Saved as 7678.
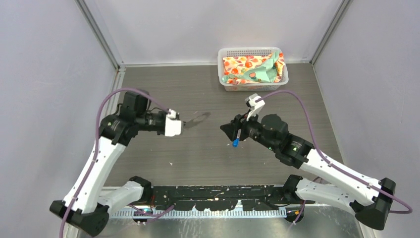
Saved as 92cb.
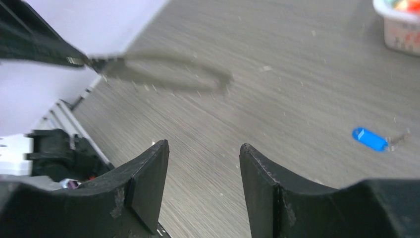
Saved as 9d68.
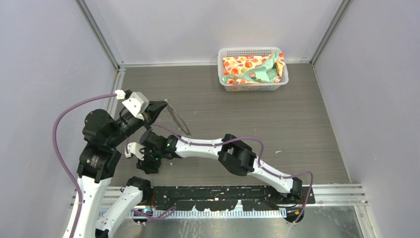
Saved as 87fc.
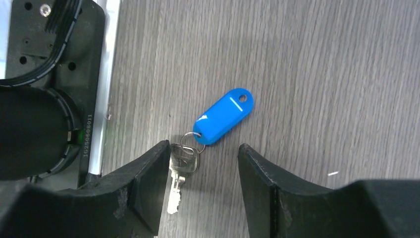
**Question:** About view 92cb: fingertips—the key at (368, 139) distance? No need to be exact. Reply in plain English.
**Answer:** Roughly 31 cm.

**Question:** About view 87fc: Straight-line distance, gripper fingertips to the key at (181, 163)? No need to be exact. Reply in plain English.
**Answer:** 2 cm away.

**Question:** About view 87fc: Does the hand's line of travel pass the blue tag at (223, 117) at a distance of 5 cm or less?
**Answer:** yes

